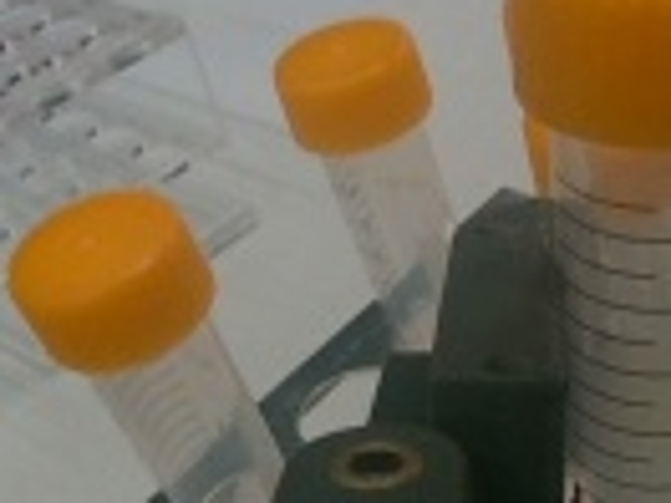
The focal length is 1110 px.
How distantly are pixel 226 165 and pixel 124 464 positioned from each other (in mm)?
136

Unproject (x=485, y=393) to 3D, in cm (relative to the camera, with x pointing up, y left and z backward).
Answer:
(-1.0, -1.0, -7.5)

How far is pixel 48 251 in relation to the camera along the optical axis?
13.7 centimetres

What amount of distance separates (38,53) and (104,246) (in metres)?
0.216

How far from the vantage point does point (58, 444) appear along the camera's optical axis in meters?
0.307

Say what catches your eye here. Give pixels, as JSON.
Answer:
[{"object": "orange screw cap", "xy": [663, 27]}]

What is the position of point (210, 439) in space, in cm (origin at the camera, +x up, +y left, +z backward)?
(-2.4, 1.5, -14.8)

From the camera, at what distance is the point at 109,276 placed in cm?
13.0

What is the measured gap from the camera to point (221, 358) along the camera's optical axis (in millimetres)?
147

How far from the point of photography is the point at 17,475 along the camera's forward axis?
0.988 ft

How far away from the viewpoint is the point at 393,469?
0.241 ft

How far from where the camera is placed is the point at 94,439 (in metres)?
0.304

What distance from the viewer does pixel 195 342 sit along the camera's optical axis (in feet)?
0.458
